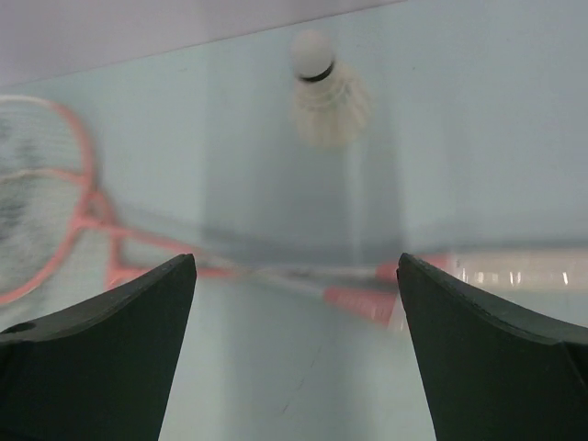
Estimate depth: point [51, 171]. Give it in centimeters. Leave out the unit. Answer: 33.0
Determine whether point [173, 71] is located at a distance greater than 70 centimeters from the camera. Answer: No
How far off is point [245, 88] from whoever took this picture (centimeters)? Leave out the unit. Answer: 31.2
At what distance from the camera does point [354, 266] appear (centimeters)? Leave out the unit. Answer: 25.2
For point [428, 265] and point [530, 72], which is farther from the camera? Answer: point [530, 72]
